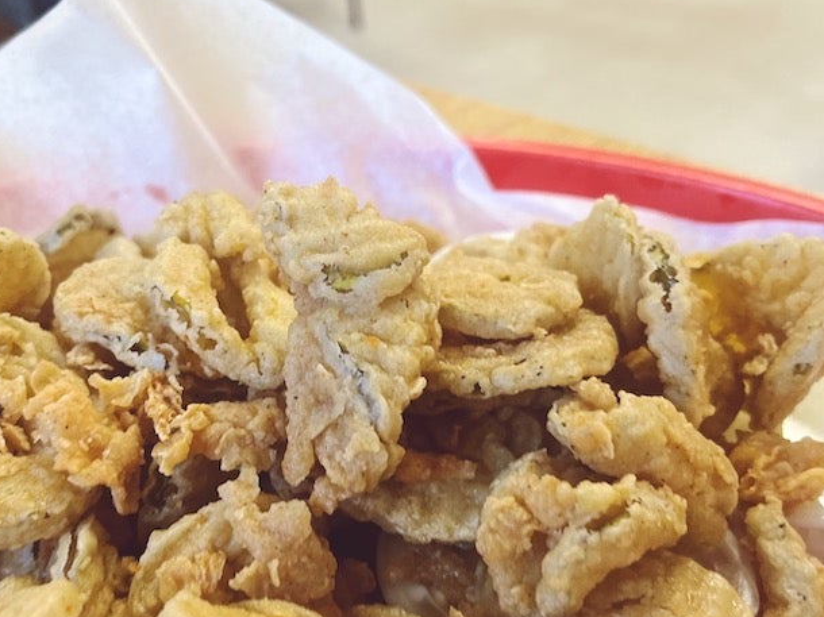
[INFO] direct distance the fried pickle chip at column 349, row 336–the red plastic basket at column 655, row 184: 161 millimetres.
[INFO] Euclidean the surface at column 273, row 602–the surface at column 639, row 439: 68 millimetres.
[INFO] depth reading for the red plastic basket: 398 millimetres.
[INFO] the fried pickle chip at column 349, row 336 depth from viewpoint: 267 millimetres.
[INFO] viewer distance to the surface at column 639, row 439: 266 millimetres.
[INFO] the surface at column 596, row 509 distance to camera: 261 millimetres.
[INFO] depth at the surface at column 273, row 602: 268 millimetres.
